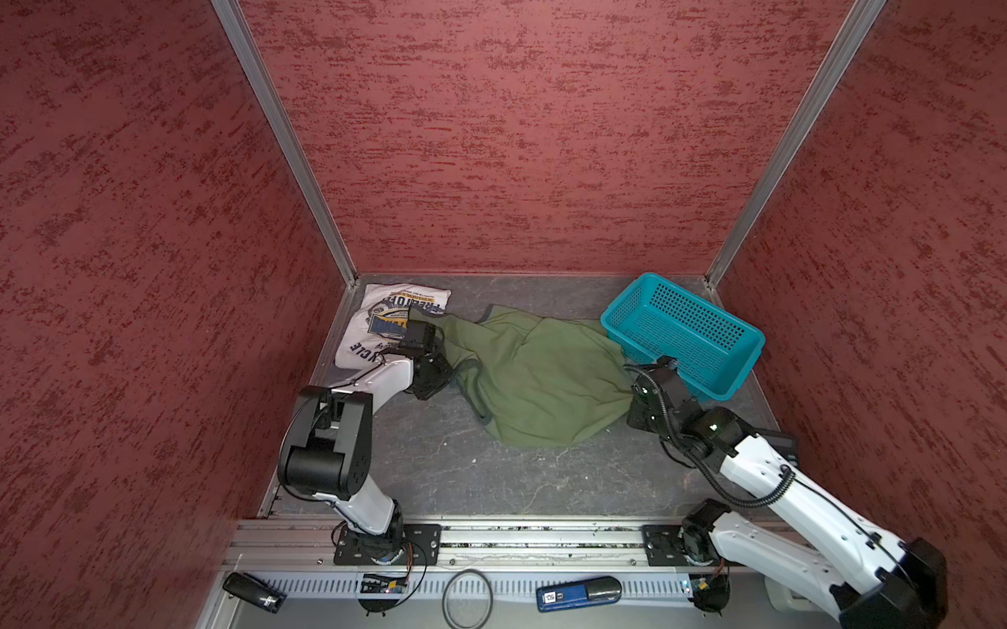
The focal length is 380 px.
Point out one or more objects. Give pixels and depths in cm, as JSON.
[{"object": "green tank top", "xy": [528, 380], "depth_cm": 99.0}, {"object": "blue black device", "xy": [603, 589], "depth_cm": 66.2}, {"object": "black cable loop", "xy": [448, 584], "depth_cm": 70.3}, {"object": "black box device", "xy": [244, 586], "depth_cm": 68.5}, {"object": "aluminium rail frame", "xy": [492, 576], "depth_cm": 72.4}, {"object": "teal plastic basket", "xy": [714, 348], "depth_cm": 106.8}]
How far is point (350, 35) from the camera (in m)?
0.76
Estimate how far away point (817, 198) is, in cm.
86.7
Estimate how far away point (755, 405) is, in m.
0.98
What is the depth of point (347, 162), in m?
0.97
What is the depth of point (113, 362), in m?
0.53
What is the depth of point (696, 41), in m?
0.77
